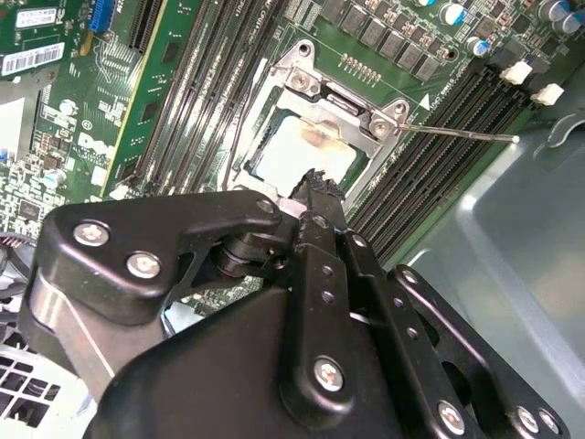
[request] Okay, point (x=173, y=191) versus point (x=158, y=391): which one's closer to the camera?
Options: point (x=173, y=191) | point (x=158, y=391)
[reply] point (x=158, y=391)
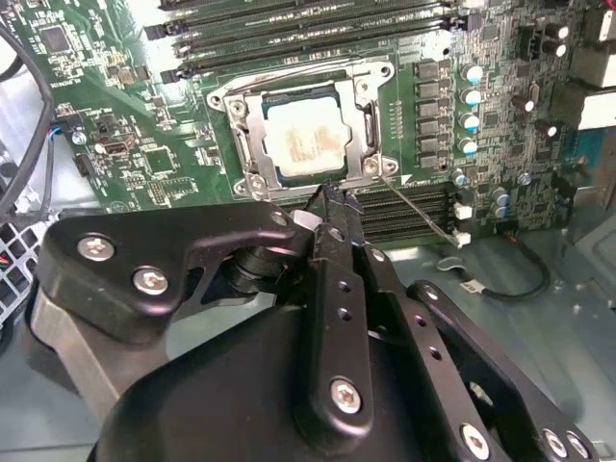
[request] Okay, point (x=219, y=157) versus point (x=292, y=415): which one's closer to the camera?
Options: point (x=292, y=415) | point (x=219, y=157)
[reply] point (x=292, y=415)
